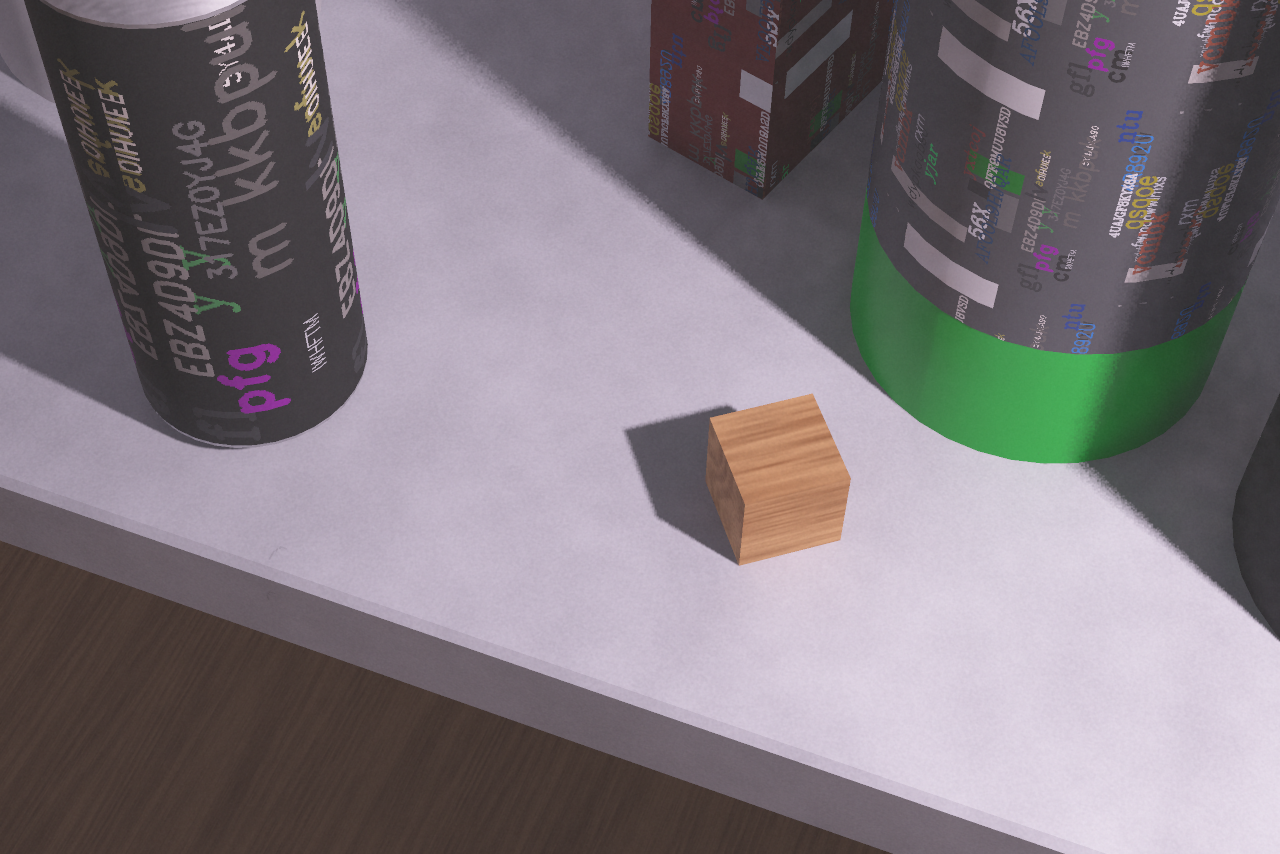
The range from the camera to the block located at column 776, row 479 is 422 mm.
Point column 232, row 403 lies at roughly 436 mm from the camera.
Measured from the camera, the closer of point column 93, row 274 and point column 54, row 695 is point column 93, row 274.
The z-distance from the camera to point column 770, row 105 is 475 mm.
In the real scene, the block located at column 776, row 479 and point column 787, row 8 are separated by 112 mm, point to point.
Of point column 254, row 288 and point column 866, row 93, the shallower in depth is point column 254, row 288.
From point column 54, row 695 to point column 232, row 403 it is 761 mm.
